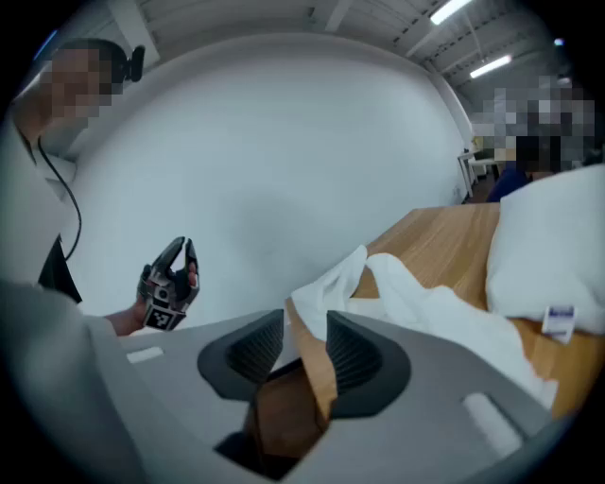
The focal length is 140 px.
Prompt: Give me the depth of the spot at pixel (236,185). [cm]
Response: 73.3 cm

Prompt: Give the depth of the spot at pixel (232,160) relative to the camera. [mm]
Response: 708 mm

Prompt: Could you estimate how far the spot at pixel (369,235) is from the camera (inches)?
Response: 39.3 in

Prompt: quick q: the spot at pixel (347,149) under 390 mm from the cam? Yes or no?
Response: No

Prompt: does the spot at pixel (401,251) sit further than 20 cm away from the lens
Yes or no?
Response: Yes

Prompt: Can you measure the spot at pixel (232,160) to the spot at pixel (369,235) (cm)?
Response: 103.7 cm

